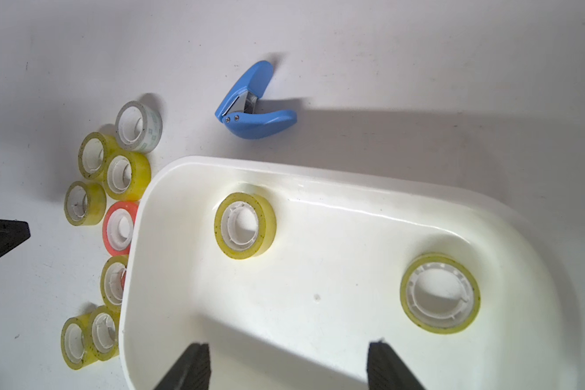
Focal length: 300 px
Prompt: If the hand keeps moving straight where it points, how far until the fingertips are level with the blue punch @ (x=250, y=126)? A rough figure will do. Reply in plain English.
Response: For the fingertips to be even with the blue punch @ (x=250, y=126), the arm must advance 17 centimeters.

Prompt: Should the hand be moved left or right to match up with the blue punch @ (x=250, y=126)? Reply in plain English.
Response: Measured against the claw, the blue punch @ (x=250, y=126) lies left.

